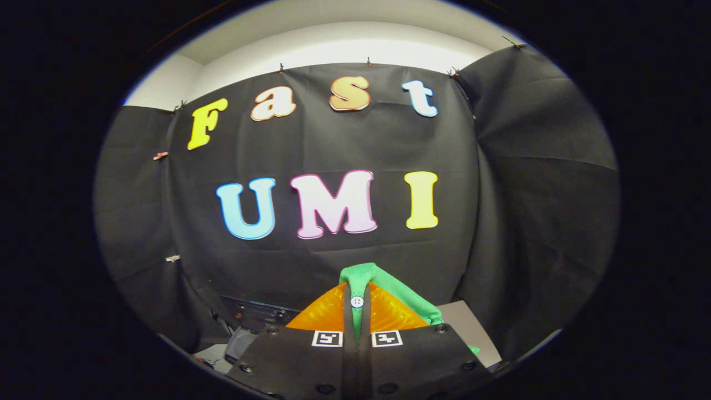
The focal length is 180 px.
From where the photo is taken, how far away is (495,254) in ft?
2.420

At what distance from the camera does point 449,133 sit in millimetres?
814

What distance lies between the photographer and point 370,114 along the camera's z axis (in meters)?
0.768

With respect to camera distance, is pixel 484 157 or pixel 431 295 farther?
pixel 431 295

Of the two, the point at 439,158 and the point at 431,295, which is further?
the point at 431,295

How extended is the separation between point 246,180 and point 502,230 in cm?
128.7

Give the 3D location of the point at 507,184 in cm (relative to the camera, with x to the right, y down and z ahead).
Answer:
(72.2, -13.2, 66.4)

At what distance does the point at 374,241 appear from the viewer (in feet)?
2.765

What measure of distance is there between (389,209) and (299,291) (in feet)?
2.210

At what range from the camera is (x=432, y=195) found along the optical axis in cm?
84.8

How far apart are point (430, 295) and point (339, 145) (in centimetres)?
107.6

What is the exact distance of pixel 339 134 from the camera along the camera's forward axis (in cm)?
76.3

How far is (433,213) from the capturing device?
0.860 metres

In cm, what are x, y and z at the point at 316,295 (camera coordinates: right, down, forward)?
(-22.7, 53.0, 83.2)

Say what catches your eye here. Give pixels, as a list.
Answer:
- white button [357,301]
- bright green cloth garment [383,280]

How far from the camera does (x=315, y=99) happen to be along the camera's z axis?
720 mm

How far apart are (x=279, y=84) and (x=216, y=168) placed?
603mm
